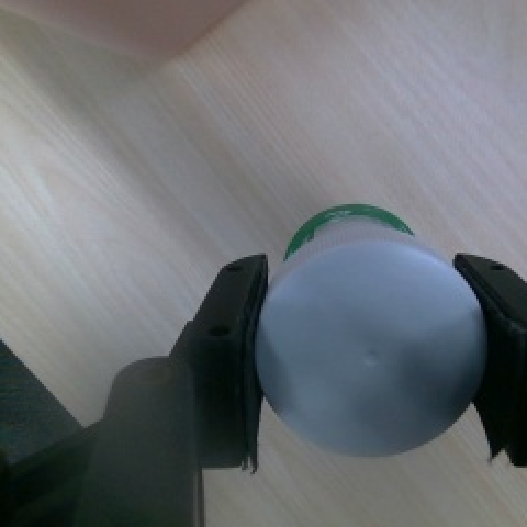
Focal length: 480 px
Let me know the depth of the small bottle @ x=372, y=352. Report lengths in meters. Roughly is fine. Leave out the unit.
0.08
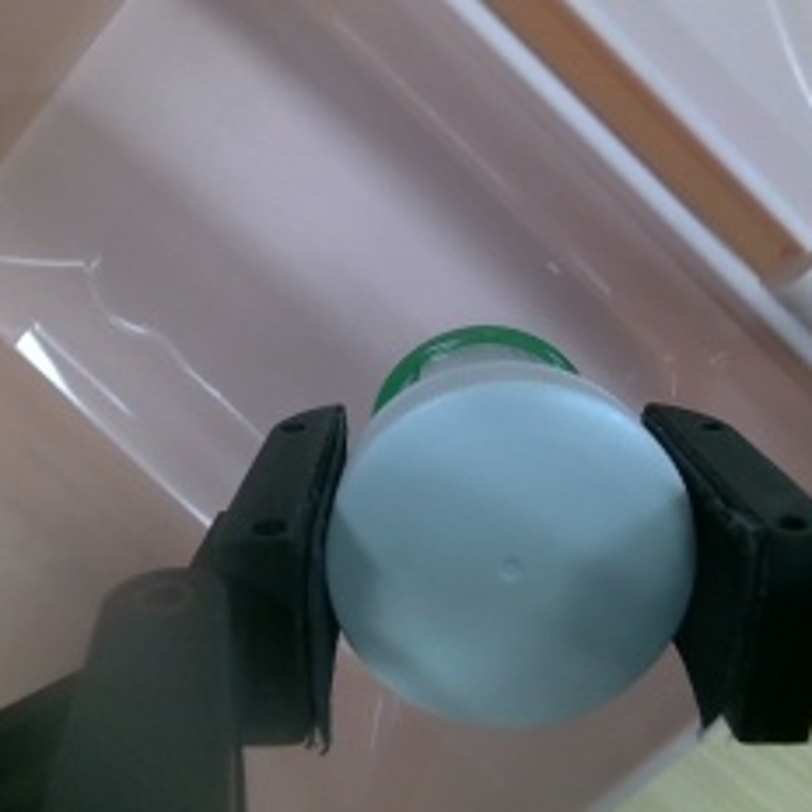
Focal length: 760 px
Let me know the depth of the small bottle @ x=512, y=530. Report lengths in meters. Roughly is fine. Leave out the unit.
0.08
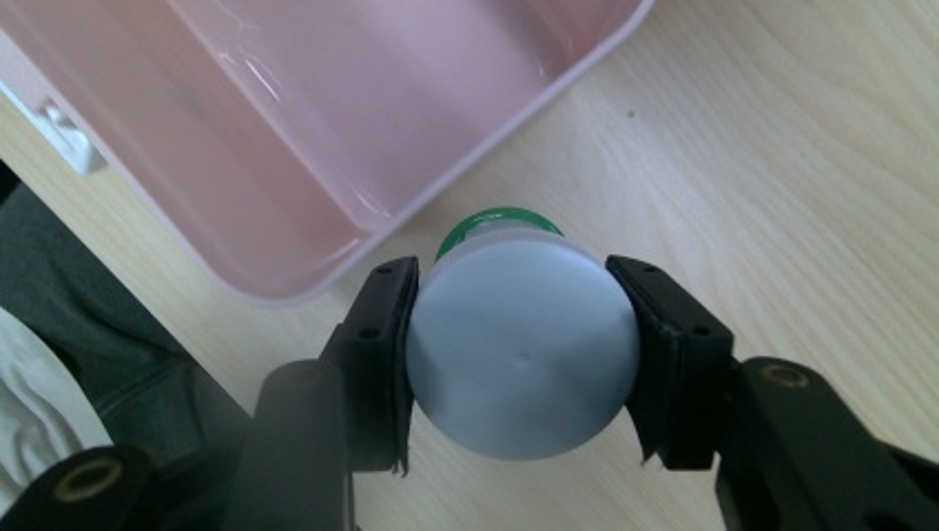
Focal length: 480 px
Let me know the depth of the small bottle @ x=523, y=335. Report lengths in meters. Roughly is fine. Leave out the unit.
0.08
